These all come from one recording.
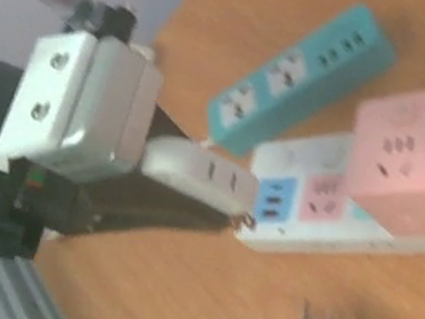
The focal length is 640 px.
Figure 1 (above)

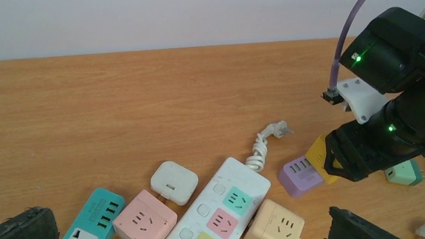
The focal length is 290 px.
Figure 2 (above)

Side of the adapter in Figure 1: right.
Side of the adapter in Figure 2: left.
